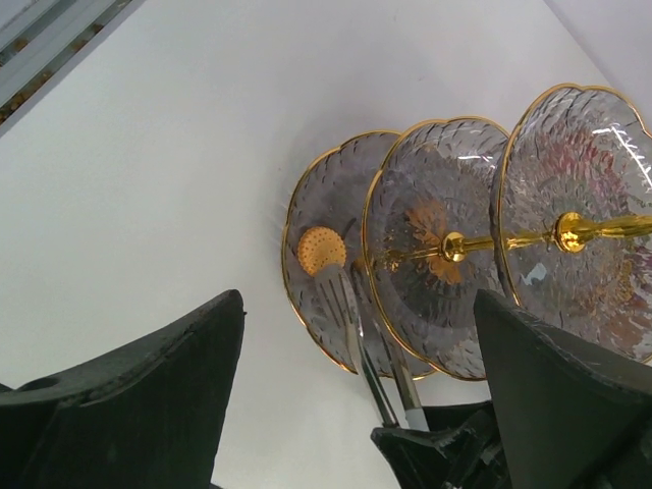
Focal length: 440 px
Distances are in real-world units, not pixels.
distance between point 392,122 and point 393,387 - 27.8cm
proximity winner point 206,237 vs point 453,342 - point 453,342
farthest of point 318,471 and point 392,122 - point 392,122
point 21,198 or point 393,387 farther away - point 393,387
depth of point 605,308 - 23.8cm
true distance point 605,308 to point 206,237 - 30.4cm
